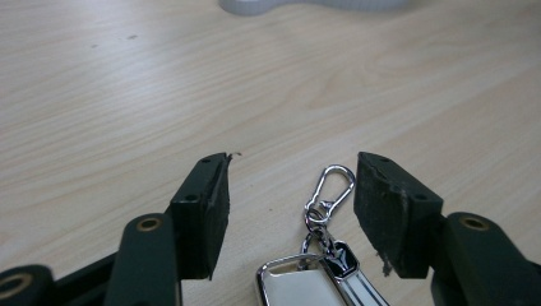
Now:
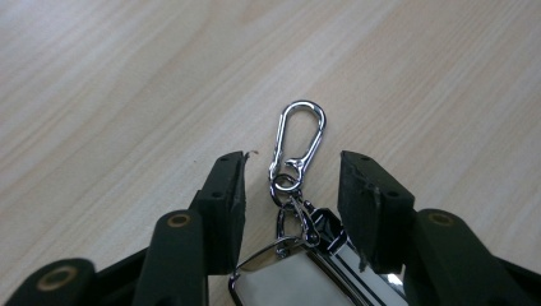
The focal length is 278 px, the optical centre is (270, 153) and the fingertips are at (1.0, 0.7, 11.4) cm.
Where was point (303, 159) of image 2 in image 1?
[333, 204]
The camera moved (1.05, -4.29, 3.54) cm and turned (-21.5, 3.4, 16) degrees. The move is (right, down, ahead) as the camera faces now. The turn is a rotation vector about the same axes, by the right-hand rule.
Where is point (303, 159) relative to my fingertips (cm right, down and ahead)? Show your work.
In image 1: (333, 204)
Lens distortion: small
Without the rotation = (333, 204) rotated by (21.5, -3.4, -16) degrees = (314, 83)
Parallax in y = 83 − 159 = -76 px
Pixels from centre = 83 − 153 = -70 px
Depth = (focal length × move down − pixels from centre × move ahead) / parallax = (278 × (-4.29) − (-70) × 3.54) / (-76) = (-1192.62 − (-247.8)) / (-76) = -944.82 / (-76) = 12.4 cm
Right of the camera = (x − centre x) × depth / focal length = (303 − 270) × 12.4 / 278 = 1.5 cm
Down from the camera = (y − centre y) × depth / focal length = (159 − 153) × 12.4 / 278 = 0.3 cm
From the fingertips = (right, down, depth) − fingertips = (1.5, 0.3, 12.4) − (1.0, 0.7, 11.4) = (0.5, -0.4, 1.0) cm
Between the fingers? maybe
